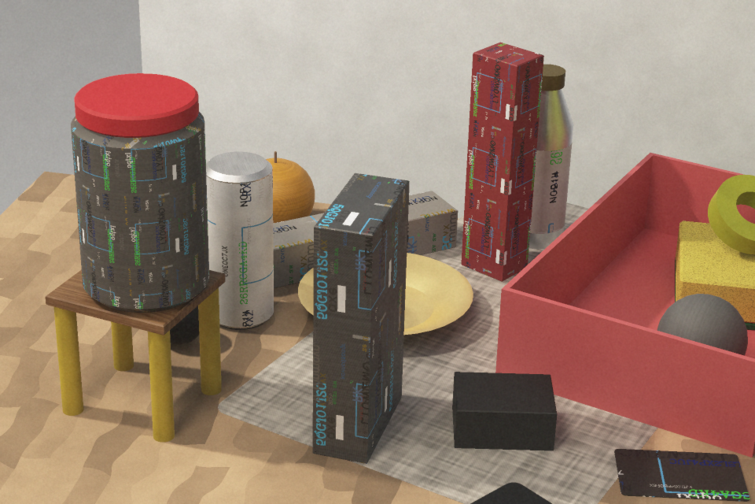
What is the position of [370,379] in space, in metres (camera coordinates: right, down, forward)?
(-0.004, 0.085, 1.008)

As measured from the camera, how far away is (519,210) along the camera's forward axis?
4.129 ft

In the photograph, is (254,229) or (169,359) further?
(254,229)

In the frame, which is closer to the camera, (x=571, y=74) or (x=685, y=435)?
(x=685, y=435)

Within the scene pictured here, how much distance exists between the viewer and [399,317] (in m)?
1.06

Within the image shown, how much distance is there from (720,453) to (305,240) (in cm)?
38.9

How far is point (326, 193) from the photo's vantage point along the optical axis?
68.75 inches

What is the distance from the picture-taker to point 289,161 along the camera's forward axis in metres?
1.33

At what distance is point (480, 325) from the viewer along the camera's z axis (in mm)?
1209

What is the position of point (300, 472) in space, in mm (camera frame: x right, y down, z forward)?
(-52, 150, 1025)

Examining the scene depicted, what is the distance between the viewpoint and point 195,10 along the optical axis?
5.507 feet

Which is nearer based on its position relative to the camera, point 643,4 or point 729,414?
point 729,414

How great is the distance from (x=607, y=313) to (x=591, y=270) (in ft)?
0.17

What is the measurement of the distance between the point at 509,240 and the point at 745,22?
45.9 centimetres

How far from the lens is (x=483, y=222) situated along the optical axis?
126.6 centimetres

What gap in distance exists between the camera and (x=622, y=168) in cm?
165.6

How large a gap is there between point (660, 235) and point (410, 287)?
252 mm
